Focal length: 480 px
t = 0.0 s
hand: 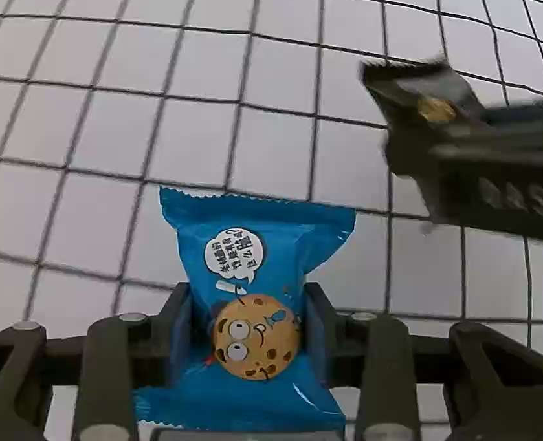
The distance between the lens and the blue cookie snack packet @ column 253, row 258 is 0.14 meters.
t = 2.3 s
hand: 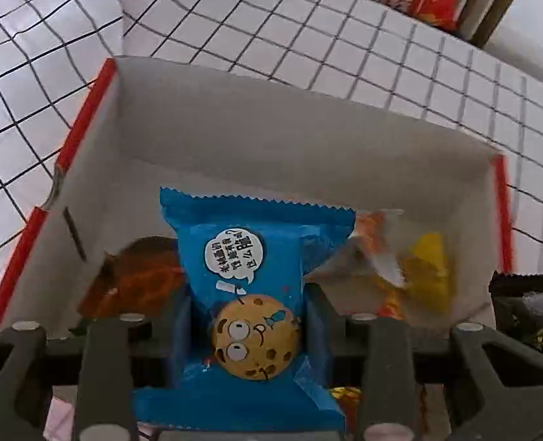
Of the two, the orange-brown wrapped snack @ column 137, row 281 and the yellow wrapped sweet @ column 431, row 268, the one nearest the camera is the orange-brown wrapped snack.
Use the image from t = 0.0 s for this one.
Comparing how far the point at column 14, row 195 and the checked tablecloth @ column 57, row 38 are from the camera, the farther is the checked tablecloth @ column 57, row 38.
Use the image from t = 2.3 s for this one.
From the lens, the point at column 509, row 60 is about 1.13 meters away.
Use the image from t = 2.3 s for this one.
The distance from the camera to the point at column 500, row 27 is 1.07 meters.
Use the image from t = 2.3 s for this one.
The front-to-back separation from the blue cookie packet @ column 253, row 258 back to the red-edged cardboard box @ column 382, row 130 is 0.17 meters.
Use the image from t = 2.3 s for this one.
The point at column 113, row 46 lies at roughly 0.43 meters from the camera.
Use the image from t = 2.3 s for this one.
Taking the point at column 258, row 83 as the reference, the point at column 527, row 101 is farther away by 0.20 meters.
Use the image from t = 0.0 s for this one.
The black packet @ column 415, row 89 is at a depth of 0.18 meters.
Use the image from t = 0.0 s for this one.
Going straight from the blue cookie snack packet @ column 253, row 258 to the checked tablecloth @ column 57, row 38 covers 0.19 meters.
